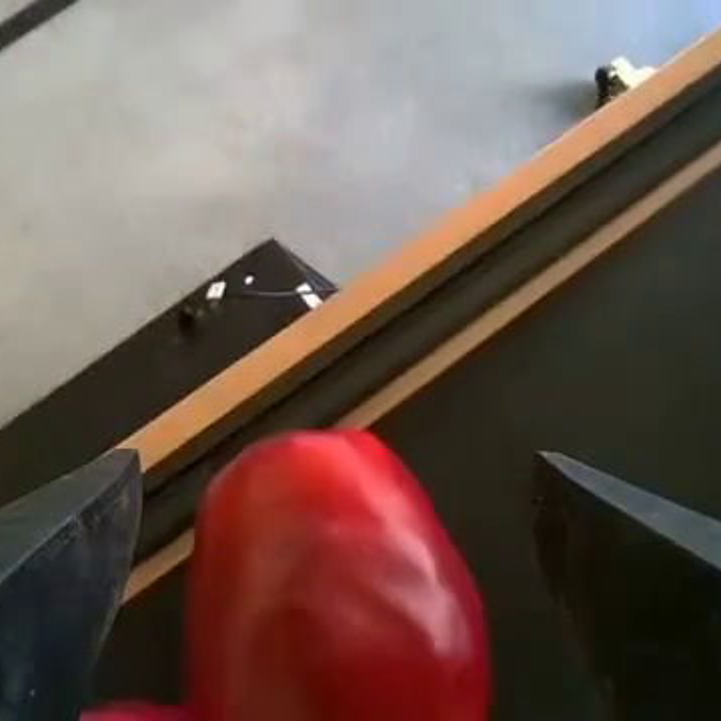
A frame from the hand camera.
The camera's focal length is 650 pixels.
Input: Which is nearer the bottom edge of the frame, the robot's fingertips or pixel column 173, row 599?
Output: pixel column 173, row 599
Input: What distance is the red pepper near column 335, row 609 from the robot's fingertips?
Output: around 36 millimetres
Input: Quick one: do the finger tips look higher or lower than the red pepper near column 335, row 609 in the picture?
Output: higher
